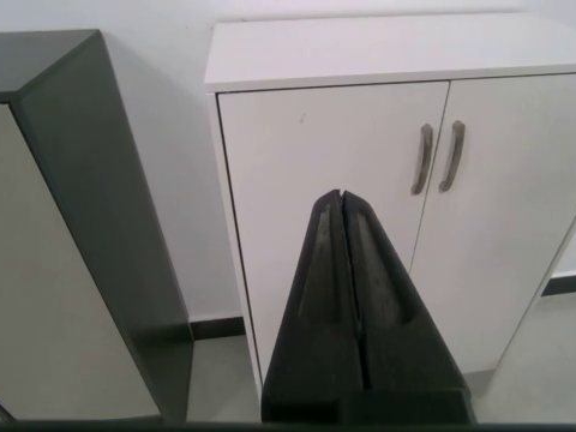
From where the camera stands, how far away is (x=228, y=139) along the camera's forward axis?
440 mm

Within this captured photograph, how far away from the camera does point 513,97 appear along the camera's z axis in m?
0.443

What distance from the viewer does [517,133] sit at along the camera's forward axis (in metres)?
0.473

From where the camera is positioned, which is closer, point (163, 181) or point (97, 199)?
point (97, 199)

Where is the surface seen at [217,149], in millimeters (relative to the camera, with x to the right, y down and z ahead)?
(-78, -74, 444)

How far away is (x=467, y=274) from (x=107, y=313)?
56.4cm

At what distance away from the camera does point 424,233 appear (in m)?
0.555

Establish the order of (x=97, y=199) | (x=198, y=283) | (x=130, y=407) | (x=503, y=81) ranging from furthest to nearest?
1. (x=198, y=283)
2. (x=130, y=407)
3. (x=97, y=199)
4. (x=503, y=81)

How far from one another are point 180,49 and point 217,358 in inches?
28.97

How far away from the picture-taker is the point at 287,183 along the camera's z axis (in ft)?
1.578

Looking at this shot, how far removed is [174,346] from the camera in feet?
2.850

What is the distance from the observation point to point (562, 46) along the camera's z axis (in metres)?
0.478

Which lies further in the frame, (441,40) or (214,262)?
(214,262)

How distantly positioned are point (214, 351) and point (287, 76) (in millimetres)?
817

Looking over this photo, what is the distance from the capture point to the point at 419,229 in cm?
54.6

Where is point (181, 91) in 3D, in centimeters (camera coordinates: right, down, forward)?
(-17.9, -21.1, 67.7)

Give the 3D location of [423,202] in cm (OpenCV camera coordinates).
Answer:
(18.4, -1.8, 51.8)

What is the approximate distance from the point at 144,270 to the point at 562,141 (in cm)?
69.1

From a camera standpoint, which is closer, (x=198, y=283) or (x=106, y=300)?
(x=106, y=300)

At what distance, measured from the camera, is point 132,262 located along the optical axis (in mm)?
673

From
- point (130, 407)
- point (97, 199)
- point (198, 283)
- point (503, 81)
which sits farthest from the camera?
point (198, 283)

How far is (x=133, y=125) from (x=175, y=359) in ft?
1.660

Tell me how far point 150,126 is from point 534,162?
616 millimetres
